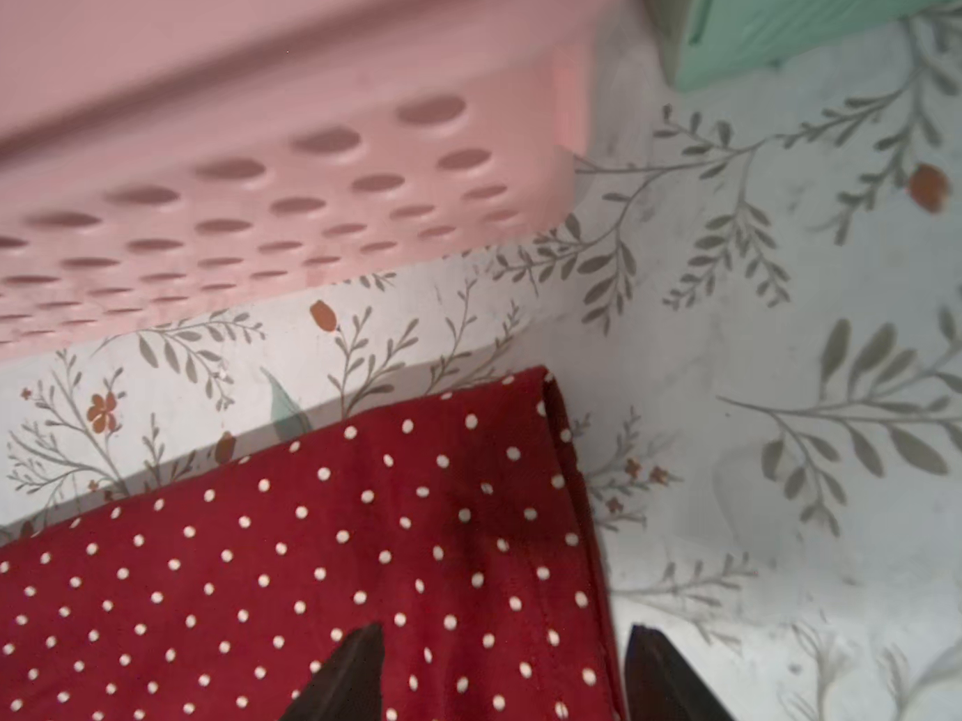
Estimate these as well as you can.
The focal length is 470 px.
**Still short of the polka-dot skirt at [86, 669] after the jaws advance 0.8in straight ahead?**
Yes.

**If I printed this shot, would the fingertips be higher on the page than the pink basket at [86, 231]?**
No.

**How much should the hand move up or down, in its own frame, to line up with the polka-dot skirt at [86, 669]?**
Go 2.3in down.

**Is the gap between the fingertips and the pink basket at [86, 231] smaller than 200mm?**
Yes.

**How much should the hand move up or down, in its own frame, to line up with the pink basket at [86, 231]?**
Move the gripper 3.0in up.

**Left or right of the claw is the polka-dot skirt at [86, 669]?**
Left for the polka-dot skirt at [86, 669].

